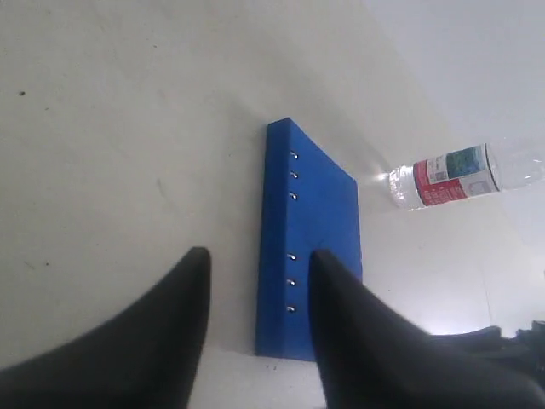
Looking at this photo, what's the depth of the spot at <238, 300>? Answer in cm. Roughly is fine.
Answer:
Approximately 29cm.
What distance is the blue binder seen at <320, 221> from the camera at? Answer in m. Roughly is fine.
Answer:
It's 0.36m away.
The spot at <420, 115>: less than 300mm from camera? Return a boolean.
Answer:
False
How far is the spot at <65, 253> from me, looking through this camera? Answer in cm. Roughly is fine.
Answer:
It's about 21cm away.
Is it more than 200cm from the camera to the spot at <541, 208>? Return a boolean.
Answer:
False
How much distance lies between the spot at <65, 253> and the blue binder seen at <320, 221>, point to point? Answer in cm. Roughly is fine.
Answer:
Best guess: 21cm.
